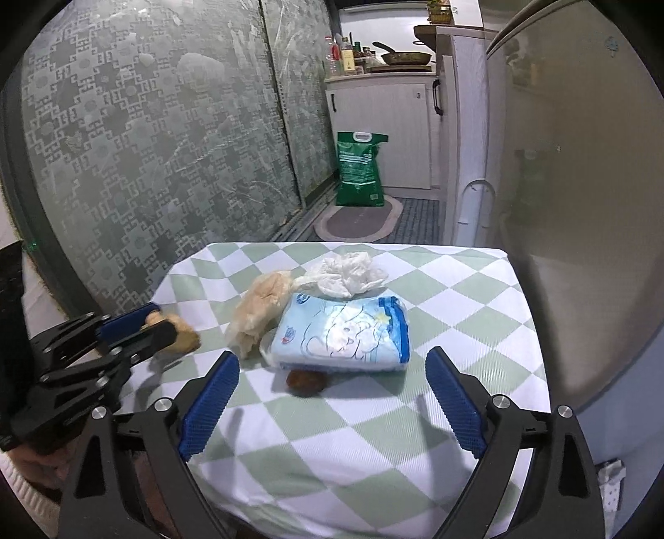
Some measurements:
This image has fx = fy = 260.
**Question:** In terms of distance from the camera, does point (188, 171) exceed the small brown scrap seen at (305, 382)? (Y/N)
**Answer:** Y

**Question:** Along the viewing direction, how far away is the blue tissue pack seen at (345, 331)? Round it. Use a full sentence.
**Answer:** From the viewpoint of this photo, the blue tissue pack seen at (345, 331) is 13 cm away.

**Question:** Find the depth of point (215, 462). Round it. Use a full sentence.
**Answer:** The distance from the camera to point (215, 462) is 10 cm.

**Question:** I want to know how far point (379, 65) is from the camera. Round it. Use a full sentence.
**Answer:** The estimated depth of point (379, 65) from the camera is 109 cm.

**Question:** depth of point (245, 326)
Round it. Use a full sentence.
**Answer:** Relative to the camera, point (245, 326) sits at a depth of 15 cm.

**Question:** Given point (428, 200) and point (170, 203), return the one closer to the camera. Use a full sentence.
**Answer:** Between point (428, 200) and point (170, 203), the one more in the foreground is point (170, 203).

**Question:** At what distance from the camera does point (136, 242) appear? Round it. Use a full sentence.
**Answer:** Point (136, 242) appears at a camera distance of 45 cm.

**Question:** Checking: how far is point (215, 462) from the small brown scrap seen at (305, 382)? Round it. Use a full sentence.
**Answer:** The 3D distance between point (215, 462) and the small brown scrap seen at (305, 382) comes to 7 cm.

